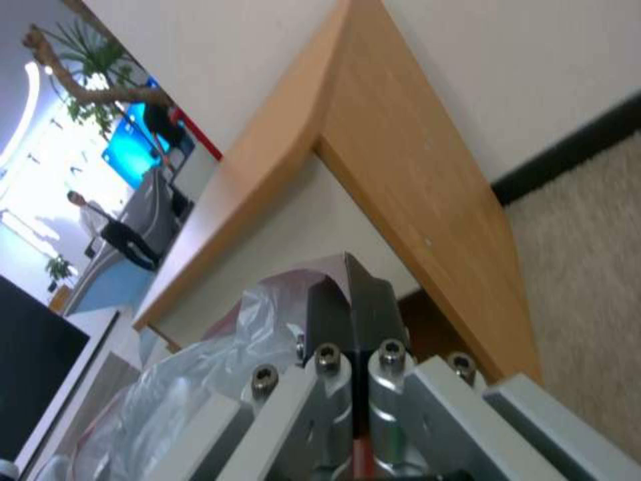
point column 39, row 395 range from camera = 423.4 centimetres
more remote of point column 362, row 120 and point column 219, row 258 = point column 219, row 258
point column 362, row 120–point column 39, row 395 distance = 567.8 centimetres
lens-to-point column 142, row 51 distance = 63.6 centimetres
